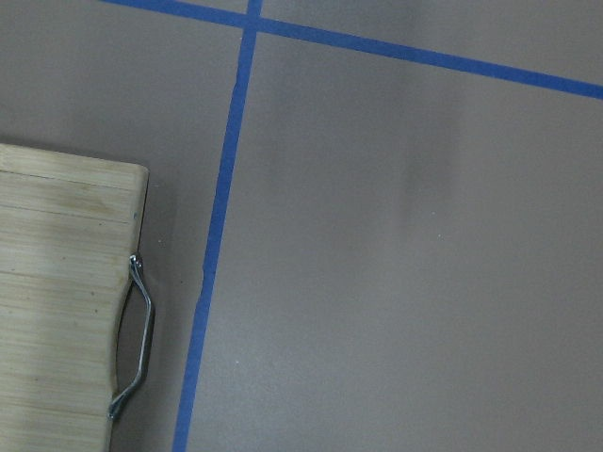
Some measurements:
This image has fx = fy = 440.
Input: From this vantage point, how far off is the metal handle at pixel (x=145, y=341)?
Options: 41.4 inches | 12.5 inches | 22.7 inches | 75.4 inches
Output: 12.5 inches
Input: At what distance from the camera does pixel (x=427, y=22) appear?
Options: 5.9 inches | 12.8 inches
Output: 12.8 inches
Input: How far does pixel (x=296, y=271) lie from the point of view of this shot?
Options: 5.9 inches | 2.7 inches | 27.7 inches | 12.8 inches
Output: 12.8 inches
Input: Please report the distance between the lens and pixel (x=247, y=48).
Options: 12.5 inches | 6.5 inches | 23.9 inches | 3.4 inches
Output: 12.5 inches
Input: Judging from the image, how far is the metal handle at pixel (x=145, y=341) from pixel (x=296, y=271)?
Options: 4.7 inches | 1.8 inches | 1.1 inches | 2.9 inches
Output: 4.7 inches
Input: Pixel (x=362, y=295) is how far from pixel (x=247, y=48)?
Options: 7.9 inches | 3.7 inches
Output: 7.9 inches
